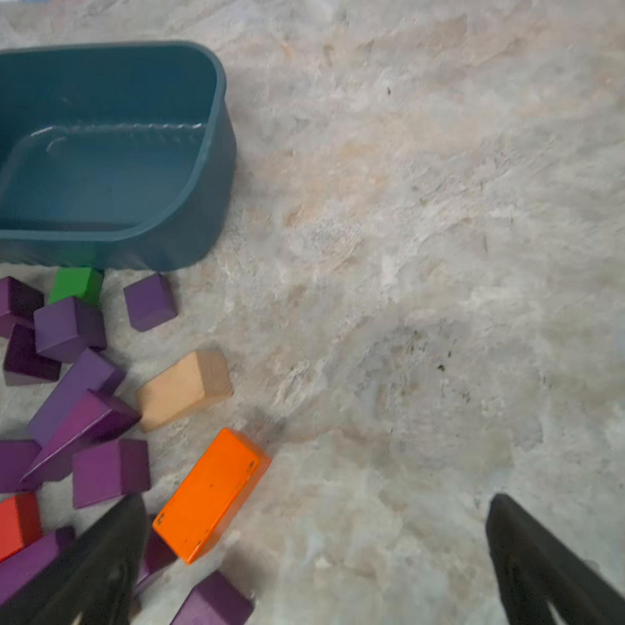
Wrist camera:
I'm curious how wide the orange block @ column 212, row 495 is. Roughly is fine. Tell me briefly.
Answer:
roughly 35 millimeters
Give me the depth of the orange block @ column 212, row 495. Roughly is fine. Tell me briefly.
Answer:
Maybe 206 millimeters.
